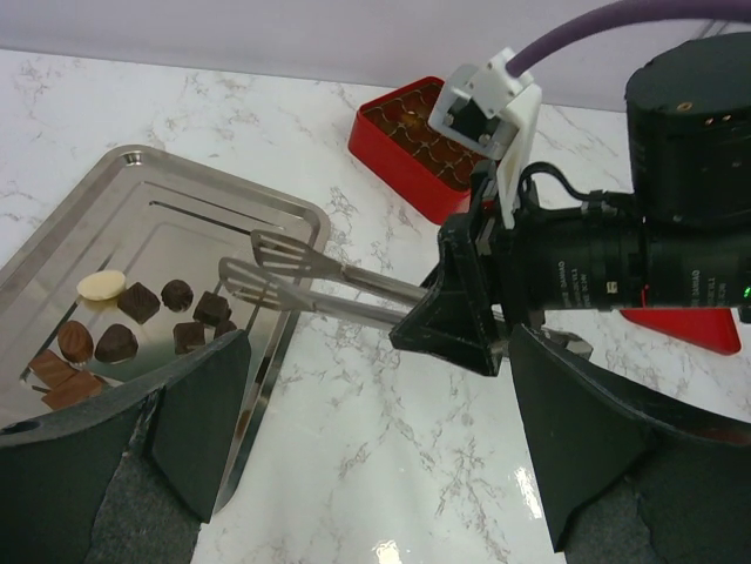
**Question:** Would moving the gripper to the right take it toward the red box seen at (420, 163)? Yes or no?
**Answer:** Yes

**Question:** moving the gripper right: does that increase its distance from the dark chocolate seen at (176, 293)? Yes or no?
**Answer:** Yes

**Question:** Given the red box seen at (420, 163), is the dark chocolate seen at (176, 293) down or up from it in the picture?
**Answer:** Down

